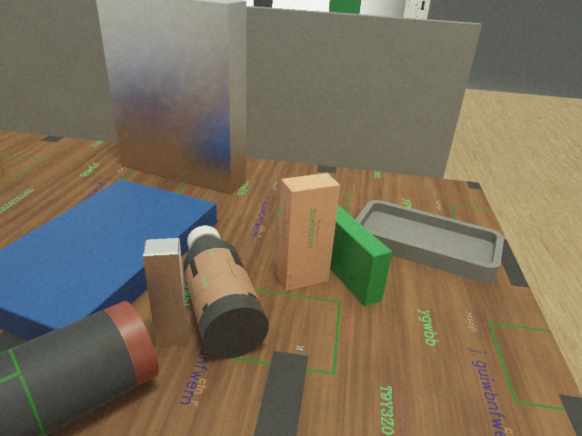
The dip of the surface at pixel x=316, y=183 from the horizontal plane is 2 deg.
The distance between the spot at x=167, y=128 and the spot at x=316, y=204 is 26.2 centimeters.
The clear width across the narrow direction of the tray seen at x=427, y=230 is 6.2 centimeters.
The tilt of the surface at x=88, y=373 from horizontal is 56 deg.
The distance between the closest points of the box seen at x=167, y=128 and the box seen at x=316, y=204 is 16.5 centimeters.
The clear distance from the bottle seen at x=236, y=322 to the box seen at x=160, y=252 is 0.5 centimeters.
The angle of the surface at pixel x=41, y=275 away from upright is 90 deg.
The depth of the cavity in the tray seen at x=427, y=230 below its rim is 1.1 centimeters.
